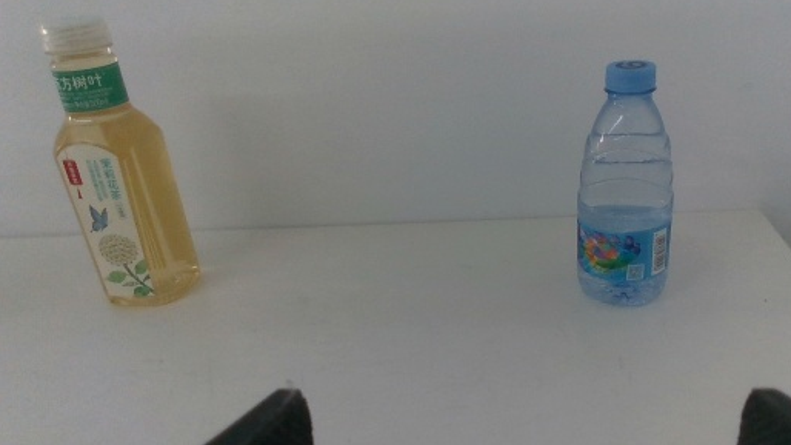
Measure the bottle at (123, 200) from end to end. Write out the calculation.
True size ≈ 20.7 cm
Edges: (72, 19), (153, 304)
Apparent size = √((153 − 72)² + (304 − 19)²) = 296 px
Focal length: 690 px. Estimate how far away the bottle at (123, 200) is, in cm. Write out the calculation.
Distance = focal length × true size / apparent size = 690 × 20.7 / 296 = 48.3 cm
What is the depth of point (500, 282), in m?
0.546
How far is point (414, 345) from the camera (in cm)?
47.1
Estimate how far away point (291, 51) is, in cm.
59.6
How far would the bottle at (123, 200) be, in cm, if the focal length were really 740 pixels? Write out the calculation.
Distance = focal length × true size / apparent size = 740 × 20.7 / 296 = 51.8 cm
